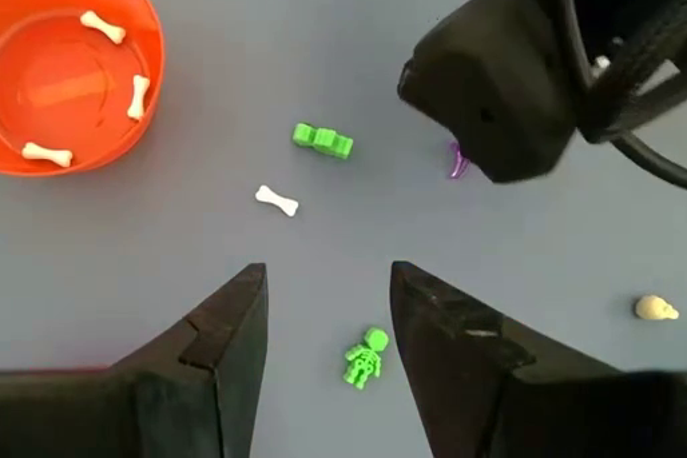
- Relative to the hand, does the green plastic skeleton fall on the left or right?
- My answer: right.
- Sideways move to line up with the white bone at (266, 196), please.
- 2.3 centimetres to the left, roughly.
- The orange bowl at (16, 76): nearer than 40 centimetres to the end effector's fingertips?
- Yep
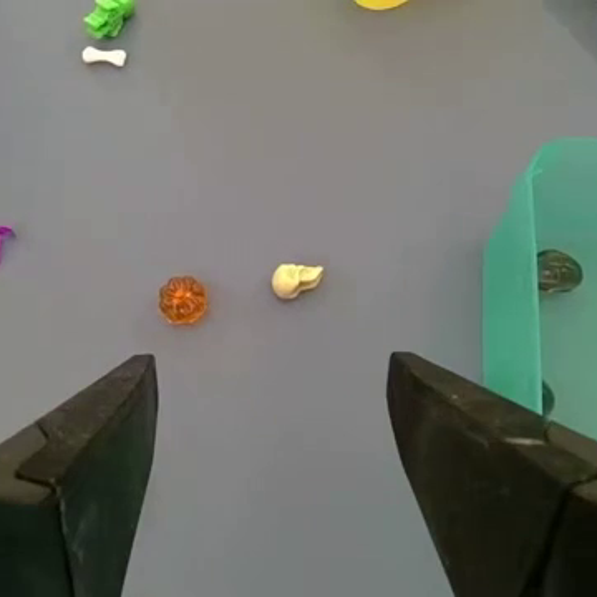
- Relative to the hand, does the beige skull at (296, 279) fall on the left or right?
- My answer: right.
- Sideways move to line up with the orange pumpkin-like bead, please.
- 3.0 centimetres to the left, roughly.
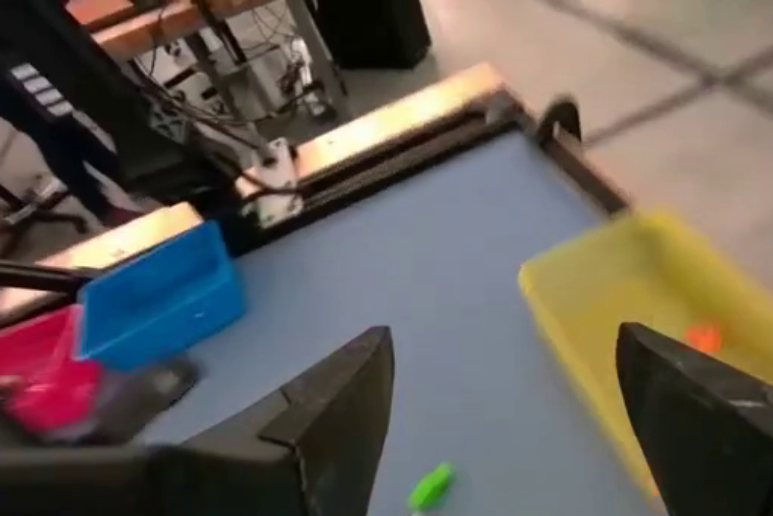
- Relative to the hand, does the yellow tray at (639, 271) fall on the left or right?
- My answer: right.
